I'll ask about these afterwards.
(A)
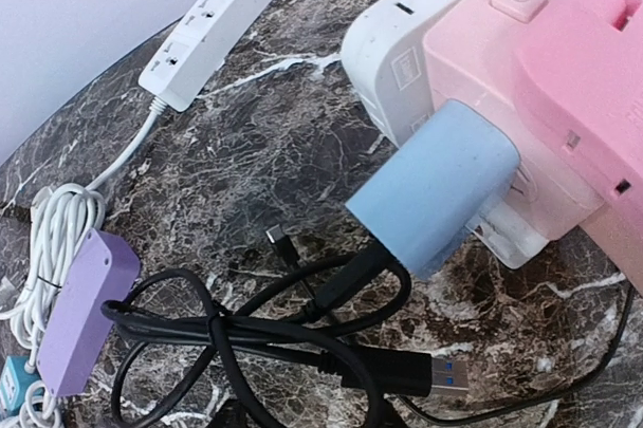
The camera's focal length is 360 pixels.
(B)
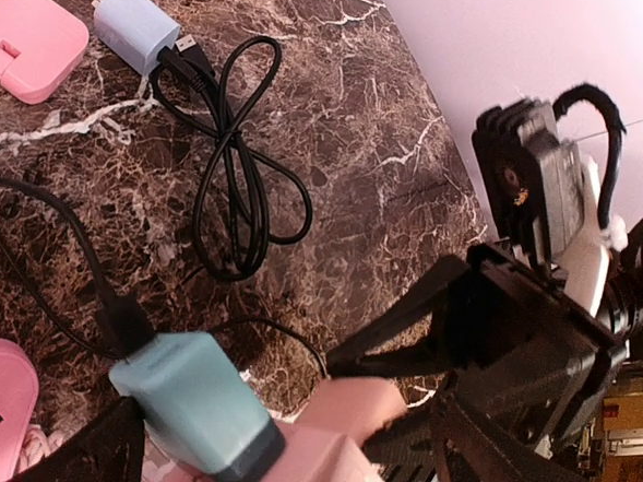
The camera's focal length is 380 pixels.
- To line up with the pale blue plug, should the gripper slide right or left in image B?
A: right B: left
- B: left
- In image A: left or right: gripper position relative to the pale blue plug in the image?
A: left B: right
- A: left
